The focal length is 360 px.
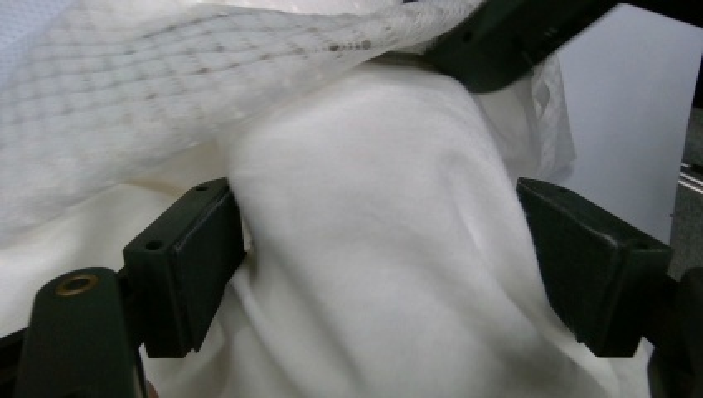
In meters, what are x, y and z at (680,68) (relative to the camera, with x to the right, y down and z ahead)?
(0.268, -0.105, 0.289)

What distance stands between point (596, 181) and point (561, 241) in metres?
0.191

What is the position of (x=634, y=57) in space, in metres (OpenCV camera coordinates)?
(0.236, -0.117, 0.295)

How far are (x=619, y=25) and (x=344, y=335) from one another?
1.249 feet

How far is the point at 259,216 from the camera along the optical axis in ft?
0.290

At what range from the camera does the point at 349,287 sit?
0.079 meters

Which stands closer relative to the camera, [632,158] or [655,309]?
[655,309]

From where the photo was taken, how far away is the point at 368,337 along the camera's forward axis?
0.075 meters

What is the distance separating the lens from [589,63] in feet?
0.952

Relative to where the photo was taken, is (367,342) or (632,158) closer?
(367,342)

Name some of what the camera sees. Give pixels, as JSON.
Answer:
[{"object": "garment", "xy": [357, 150]}]

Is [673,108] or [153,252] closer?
[153,252]

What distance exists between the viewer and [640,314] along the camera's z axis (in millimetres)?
69

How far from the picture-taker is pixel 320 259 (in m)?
0.082

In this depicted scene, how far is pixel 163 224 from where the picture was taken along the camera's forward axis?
0.080 meters

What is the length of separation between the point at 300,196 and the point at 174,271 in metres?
0.031

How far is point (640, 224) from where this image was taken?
8.65 inches

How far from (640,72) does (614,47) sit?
0.102 feet
